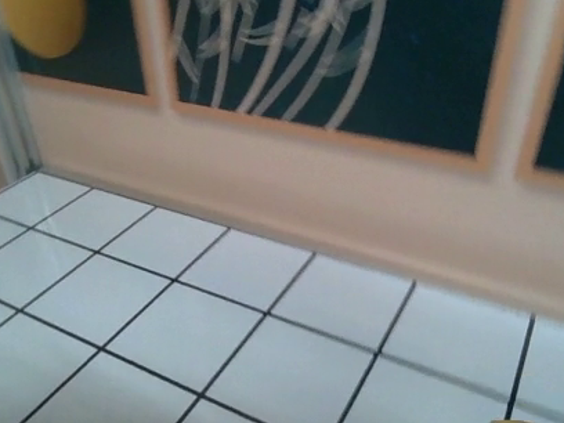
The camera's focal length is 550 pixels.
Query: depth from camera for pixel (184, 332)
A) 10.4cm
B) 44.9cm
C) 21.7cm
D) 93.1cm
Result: B
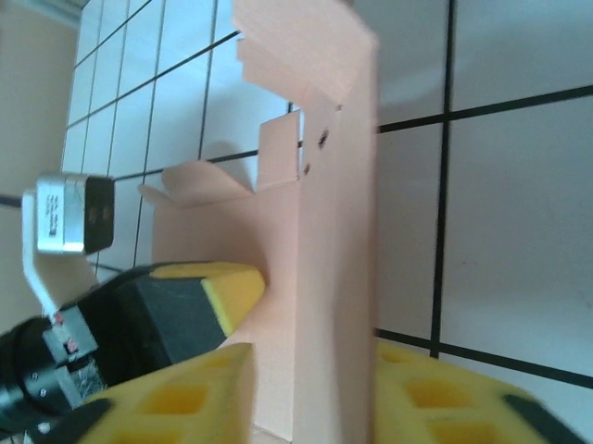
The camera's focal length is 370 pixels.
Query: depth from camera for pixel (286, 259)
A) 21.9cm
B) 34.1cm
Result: A
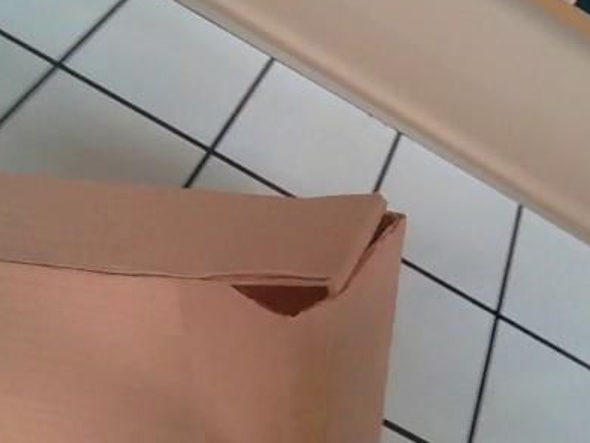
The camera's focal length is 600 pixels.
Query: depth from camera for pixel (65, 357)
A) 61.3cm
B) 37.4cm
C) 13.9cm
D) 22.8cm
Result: C
